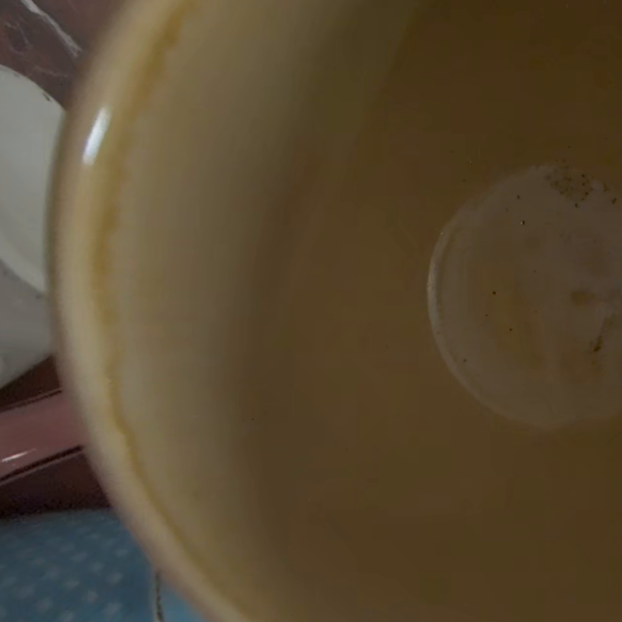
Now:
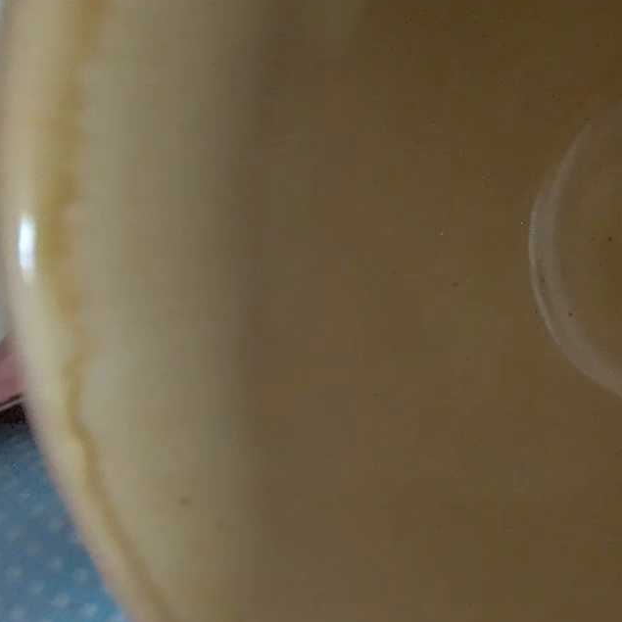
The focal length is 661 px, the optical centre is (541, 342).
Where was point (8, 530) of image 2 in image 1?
out of view
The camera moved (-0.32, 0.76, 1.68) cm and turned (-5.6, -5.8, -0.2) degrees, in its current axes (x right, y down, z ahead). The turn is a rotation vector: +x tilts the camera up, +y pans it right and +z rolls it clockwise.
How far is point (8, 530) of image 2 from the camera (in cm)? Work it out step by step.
In image 1: out of view, so can't triangulate
Depth by eye ≈ 13.5 cm
